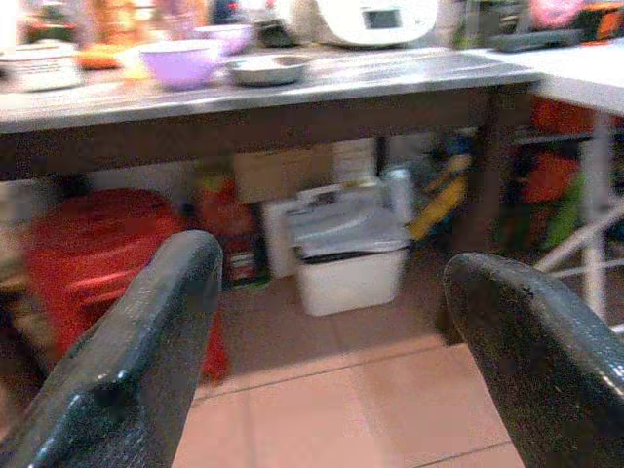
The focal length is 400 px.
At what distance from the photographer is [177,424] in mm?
74

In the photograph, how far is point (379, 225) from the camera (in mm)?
1121

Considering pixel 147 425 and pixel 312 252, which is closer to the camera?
pixel 147 425

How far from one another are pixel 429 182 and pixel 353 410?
2.285 feet

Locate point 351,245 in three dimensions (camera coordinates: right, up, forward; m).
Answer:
(0.095, -0.032, 1.065)

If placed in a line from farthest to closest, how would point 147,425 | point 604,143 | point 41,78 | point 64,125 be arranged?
point 604,143
point 41,78
point 64,125
point 147,425

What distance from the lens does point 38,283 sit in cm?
76.2

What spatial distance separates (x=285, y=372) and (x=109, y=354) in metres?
1.020

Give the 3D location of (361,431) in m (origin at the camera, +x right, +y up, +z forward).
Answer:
(0.101, -0.442, 0.881)

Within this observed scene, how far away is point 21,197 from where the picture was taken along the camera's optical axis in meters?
1.006

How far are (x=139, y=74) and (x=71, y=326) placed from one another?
0.505 metres

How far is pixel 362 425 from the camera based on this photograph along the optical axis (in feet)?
2.931

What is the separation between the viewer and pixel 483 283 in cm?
8.8

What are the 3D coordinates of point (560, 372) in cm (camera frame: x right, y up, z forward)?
(4.0, -2.3, 6.4)

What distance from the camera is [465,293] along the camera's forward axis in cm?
9.7

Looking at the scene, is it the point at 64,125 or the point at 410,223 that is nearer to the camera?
the point at 64,125

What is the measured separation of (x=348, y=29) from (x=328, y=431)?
92.8 centimetres

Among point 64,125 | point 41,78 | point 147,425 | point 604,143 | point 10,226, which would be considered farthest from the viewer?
point 10,226

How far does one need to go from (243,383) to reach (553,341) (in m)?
1.021

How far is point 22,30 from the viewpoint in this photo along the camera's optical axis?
88.8 centimetres

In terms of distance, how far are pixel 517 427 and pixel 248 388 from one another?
99.5cm

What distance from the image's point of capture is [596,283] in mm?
894

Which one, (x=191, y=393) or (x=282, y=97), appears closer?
(x=191, y=393)
